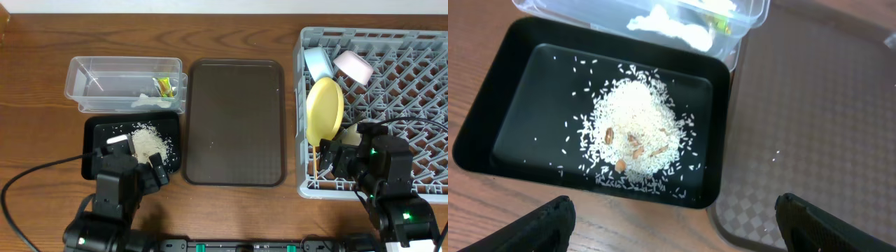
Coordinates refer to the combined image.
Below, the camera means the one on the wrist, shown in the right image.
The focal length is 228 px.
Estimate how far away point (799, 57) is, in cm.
36.4
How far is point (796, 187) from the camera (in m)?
0.301
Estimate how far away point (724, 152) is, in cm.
30.0
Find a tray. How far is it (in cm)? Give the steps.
Position in the image: (518, 111)
Edges: (480, 90), (723, 132)
Span in the image = √((723 - 480)² + (132 - 90)²) = 247 px
Physical span ≈ 27.3 cm
Distance from the camera = focal length × physical span / span in the image = 228 × 27.3 / 247 = 25.2 cm
